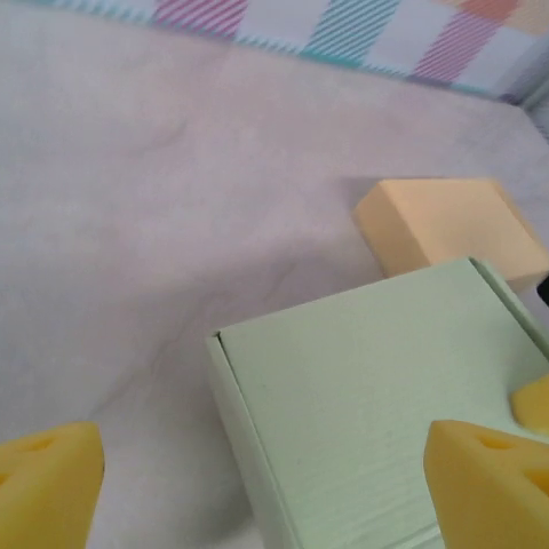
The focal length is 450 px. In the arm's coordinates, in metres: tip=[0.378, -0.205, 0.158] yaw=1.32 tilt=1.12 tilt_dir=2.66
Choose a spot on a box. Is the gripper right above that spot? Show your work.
Box: at (418, 223)
Where the gripper would land: (126, 523)
Offset right in the image ~ 0.171 m
Offset up in the image ~ 0.199 m
Image right, in the arm's axes = (cos(yaw), sin(yaw)) = (cos(1.32), sin(1.32)) = (0.248, 0.969)
Image up, in the arm's axes = (-sin(yaw), cos(yaw)) = (-0.969, 0.248)
Move = offset right * image right + offset up * image up = 0.171 * (0.248, 0.969) + 0.199 * (-0.969, 0.248) = (-0.150, 0.215) m
Target = tip + move = (0.378, -0.205) + (-0.150, 0.215) = (0.228, 0.010) m
Length of the move = sqrt((-0.150)**2 + 0.215**2) = 0.262 m
Lined up (within 0.02 m)? 0.262 >= 0.02, so no
